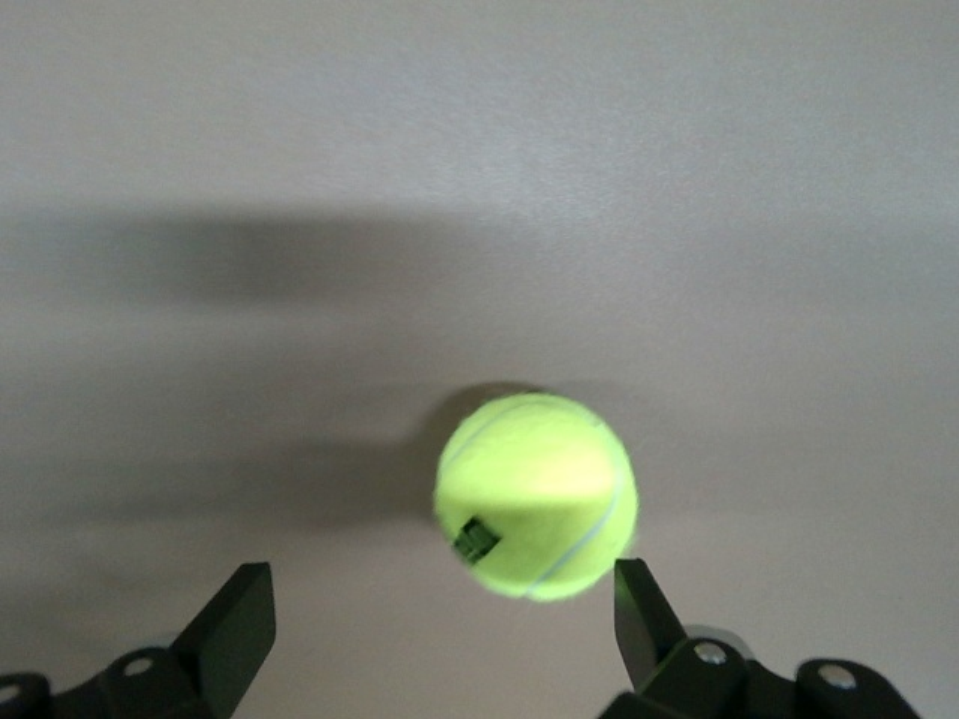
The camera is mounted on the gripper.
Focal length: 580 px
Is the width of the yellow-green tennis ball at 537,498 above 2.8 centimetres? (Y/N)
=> Y
